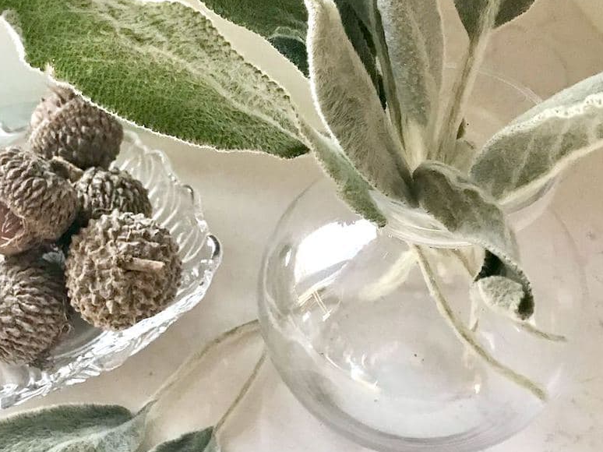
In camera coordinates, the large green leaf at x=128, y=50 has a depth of 35.2 centimeters.
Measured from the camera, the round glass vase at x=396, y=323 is 45.9 centimeters away.
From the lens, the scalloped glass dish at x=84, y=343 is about 48.8 centimeters away.
